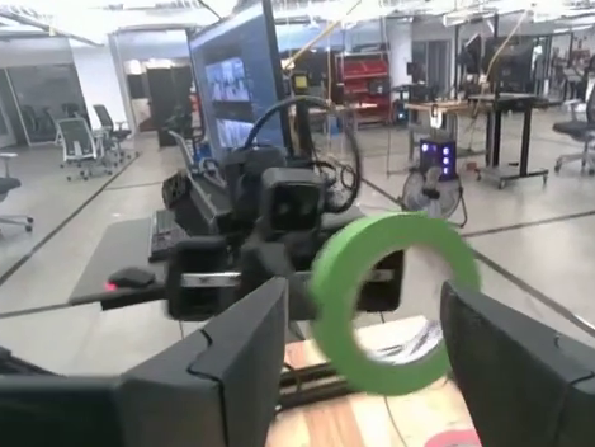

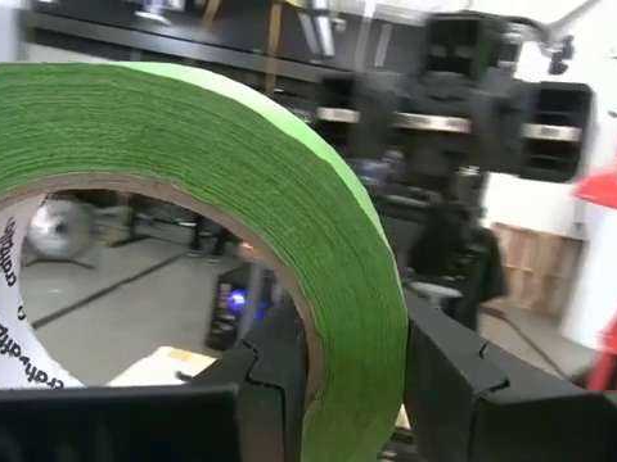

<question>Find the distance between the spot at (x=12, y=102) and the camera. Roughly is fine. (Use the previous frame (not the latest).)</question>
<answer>Maybe 5.3 m.</answer>
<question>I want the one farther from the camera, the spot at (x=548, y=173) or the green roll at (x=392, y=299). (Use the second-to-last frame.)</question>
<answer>The spot at (x=548, y=173), by depth.</answer>
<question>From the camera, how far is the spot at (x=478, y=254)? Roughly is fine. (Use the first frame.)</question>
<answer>The depth is 3.0 m.</answer>
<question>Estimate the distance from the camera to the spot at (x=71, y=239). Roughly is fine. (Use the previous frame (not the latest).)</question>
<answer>I'd say 4.2 m.</answer>
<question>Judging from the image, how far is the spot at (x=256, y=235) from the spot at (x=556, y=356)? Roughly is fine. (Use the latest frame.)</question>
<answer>4.5 m or so.</answer>
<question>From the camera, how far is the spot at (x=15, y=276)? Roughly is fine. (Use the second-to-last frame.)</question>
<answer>That's 3.5 m.</answer>
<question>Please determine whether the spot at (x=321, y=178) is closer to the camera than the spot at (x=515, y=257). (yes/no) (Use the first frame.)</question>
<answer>Yes.</answer>
